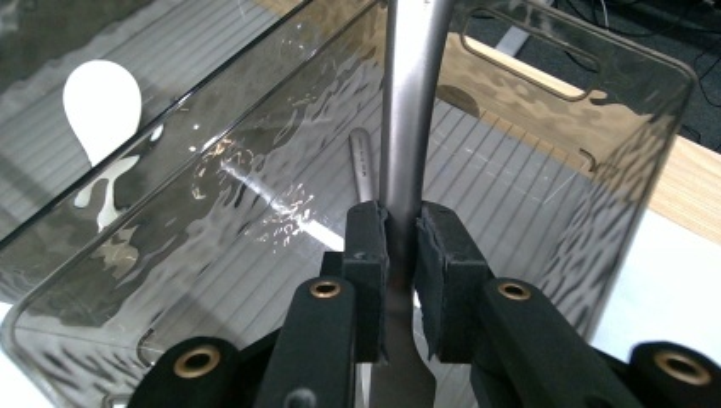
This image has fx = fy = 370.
Which one is more in the foreground, point (470, 128) or point (476, 264)?
Point (476, 264).
how much behind point (587, 298) is point (56, 56)
A rough figure will do.
11 cm.
Which of point (141, 289) and point (266, 89) is at the greater distance from the camera?
Point (266, 89).
Looking at this photo, what's the depth of point (580, 211)? A rough figure will do.
21 cm.
Please give distance of point (580, 211) from point (587, 298). A rough figure will do.
9 cm.
